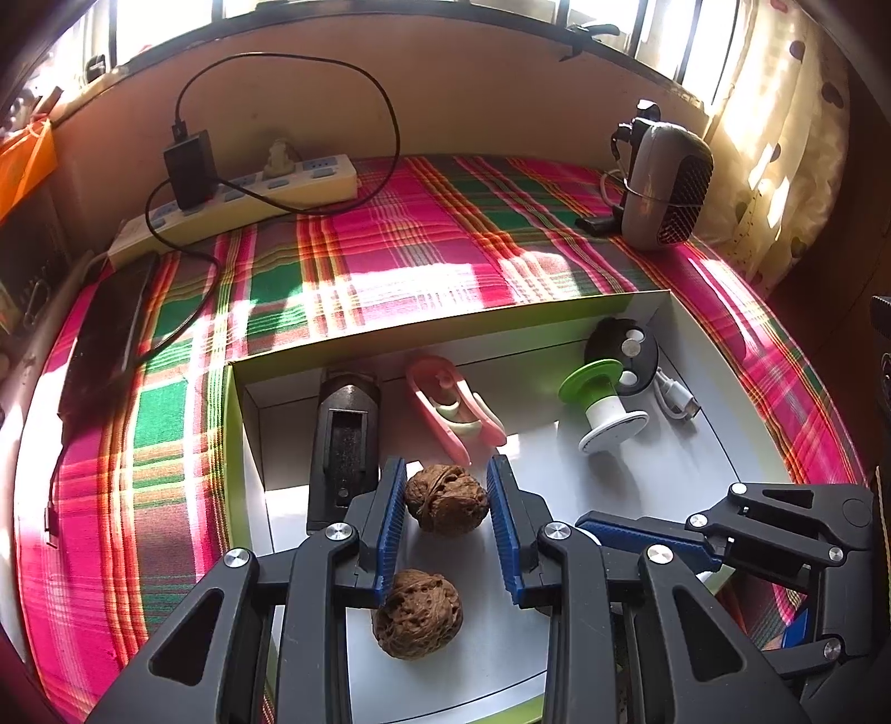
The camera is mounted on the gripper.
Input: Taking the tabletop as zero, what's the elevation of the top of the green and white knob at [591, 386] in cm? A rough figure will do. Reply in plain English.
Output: It reaches 3 centimetres.
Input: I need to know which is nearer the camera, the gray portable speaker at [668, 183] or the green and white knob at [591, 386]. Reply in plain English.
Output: The green and white knob sits closer.
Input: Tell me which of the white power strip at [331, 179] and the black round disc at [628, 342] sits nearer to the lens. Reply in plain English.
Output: The black round disc is nearer.
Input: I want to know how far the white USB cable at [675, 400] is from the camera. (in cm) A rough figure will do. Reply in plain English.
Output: Its depth is about 16 centimetres.
